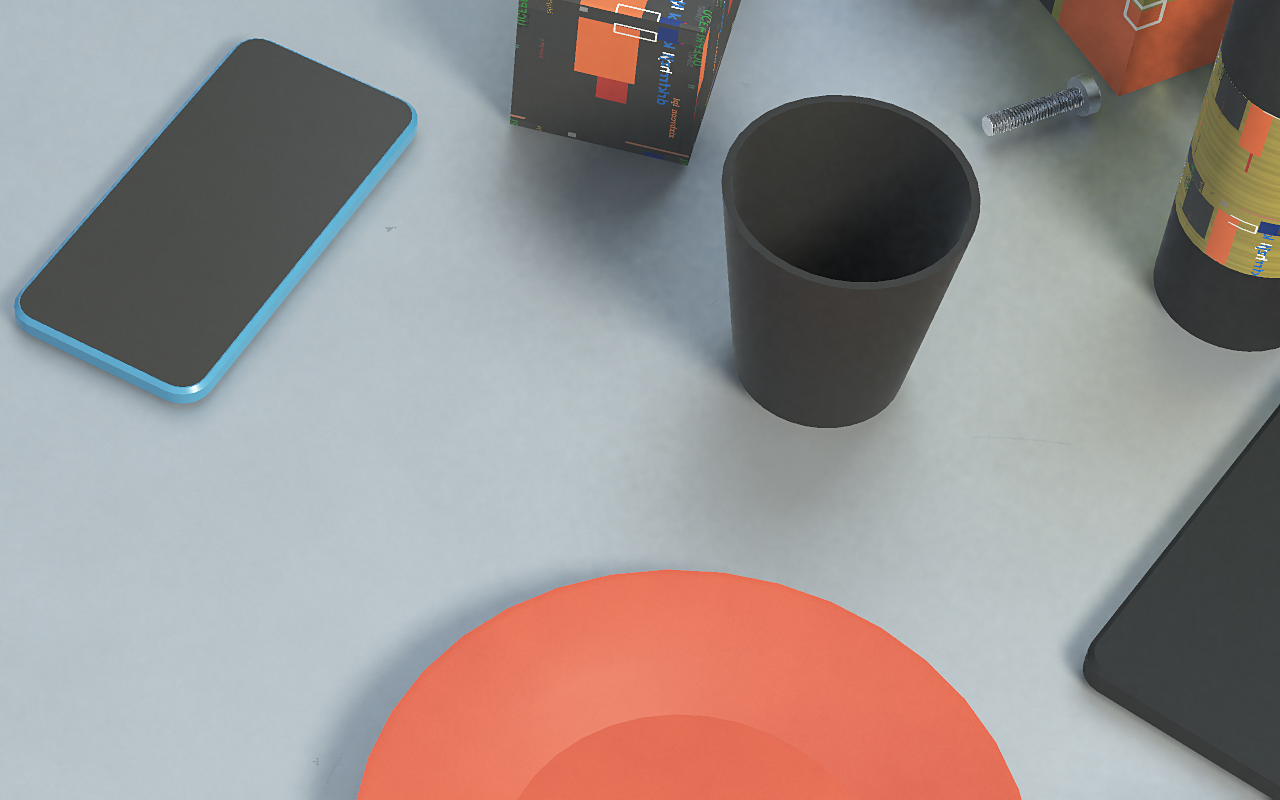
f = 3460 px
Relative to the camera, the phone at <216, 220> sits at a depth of 1.20 m.
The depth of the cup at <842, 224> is 1.19 m.
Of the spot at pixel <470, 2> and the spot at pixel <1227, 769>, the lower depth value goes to the spot at pixel <1227, 769>.
